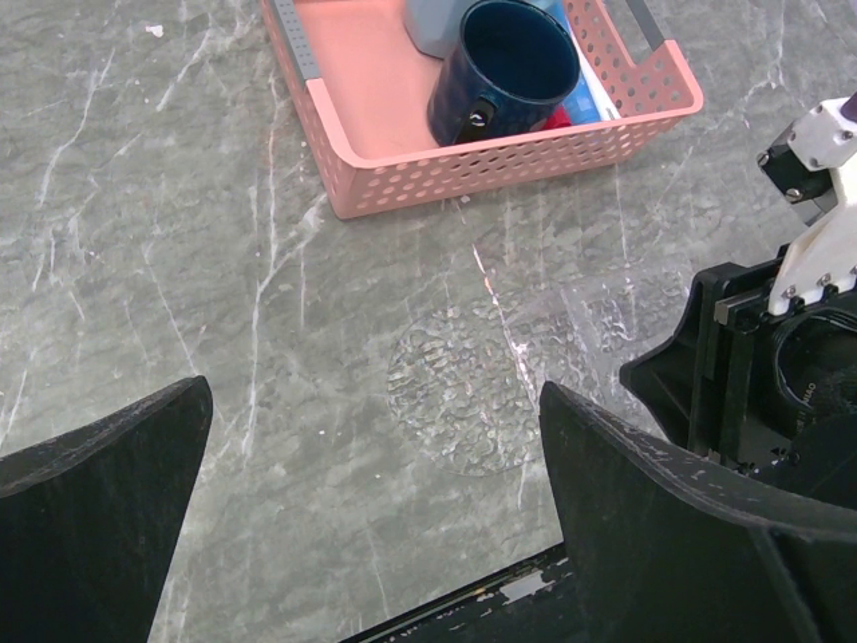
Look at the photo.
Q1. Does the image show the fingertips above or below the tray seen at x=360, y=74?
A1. below

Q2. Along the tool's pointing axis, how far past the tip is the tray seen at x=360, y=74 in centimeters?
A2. 35.8 cm

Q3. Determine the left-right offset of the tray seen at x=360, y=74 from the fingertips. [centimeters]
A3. 2.5 cm to the left

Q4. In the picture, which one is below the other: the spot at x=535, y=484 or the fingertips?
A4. the spot at x=535, y=484

